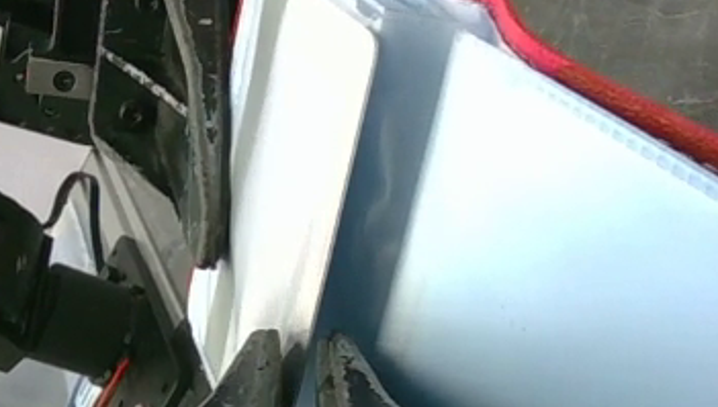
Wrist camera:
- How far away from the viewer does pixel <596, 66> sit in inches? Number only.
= 12.9
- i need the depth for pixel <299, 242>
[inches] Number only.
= 5.7
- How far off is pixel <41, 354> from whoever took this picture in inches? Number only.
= 20.5
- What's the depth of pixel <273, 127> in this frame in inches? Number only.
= 6.3
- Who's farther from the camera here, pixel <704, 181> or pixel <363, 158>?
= pixel <363, 158>
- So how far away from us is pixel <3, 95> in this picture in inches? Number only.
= 13.5
